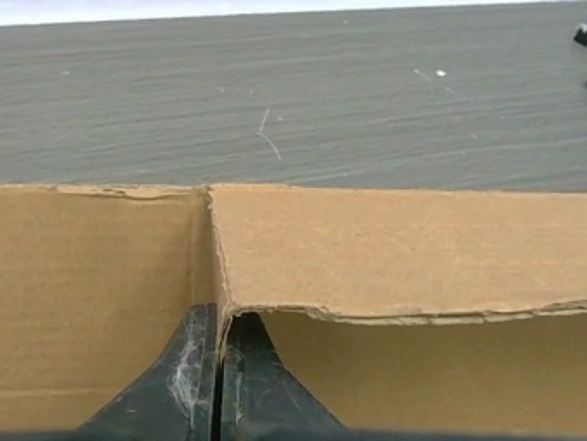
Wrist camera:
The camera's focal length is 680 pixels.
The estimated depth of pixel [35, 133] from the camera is 407 millimetres.
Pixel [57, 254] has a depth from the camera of 156 millimetres.
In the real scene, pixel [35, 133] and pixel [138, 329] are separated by 281 millimetres, point to point.
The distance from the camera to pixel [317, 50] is 538 millimetres.
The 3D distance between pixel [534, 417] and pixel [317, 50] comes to 398 millimetres.
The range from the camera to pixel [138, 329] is 167 millimetres.
